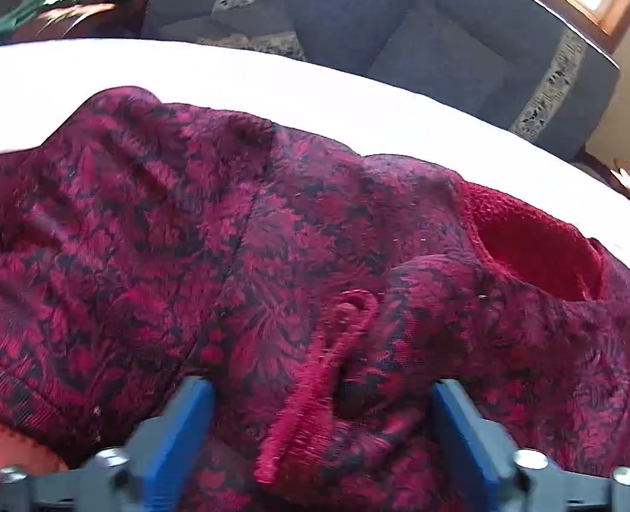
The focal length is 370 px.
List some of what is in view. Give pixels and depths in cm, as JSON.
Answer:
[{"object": "sweater", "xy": [137, 250], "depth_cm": 12.4}]

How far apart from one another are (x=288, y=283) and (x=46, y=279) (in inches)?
3.46

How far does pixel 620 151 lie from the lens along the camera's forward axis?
1230 millimetres

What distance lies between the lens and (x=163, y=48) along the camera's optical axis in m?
0.30

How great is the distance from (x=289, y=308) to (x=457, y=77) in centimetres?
101.5

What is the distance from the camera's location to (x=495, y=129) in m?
0.39

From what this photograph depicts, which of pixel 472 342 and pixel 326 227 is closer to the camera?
pixel 472 342

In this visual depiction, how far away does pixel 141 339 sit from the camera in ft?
0.36

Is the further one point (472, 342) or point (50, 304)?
point (472, 342)

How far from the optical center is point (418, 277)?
0.394 ft

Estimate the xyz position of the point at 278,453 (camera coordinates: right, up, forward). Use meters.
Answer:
(-0.010, -0.050, 0.085)

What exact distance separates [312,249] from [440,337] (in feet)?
0.22

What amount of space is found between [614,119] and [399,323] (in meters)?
1.75

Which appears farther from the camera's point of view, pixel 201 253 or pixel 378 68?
pixel 378 68

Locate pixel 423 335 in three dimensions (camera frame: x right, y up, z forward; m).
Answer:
(0.033, -0.024, 0.108)

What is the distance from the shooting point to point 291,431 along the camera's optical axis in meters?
0.09

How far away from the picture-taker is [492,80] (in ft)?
2.99

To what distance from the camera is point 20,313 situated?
0.284 feet
